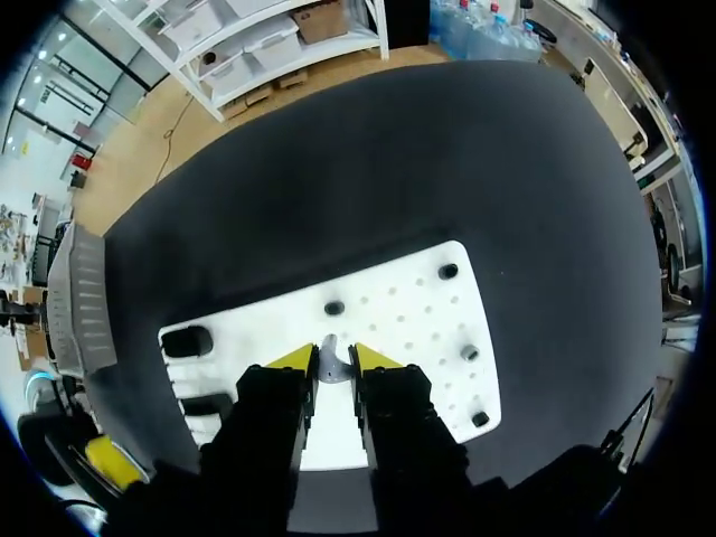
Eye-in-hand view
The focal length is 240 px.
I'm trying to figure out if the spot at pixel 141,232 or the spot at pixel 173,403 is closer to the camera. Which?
the spot at pixel 173,403
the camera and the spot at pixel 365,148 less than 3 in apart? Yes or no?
no
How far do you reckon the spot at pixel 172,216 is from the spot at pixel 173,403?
8.5 in
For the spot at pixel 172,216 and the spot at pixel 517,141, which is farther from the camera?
the spot at pixel 172,216
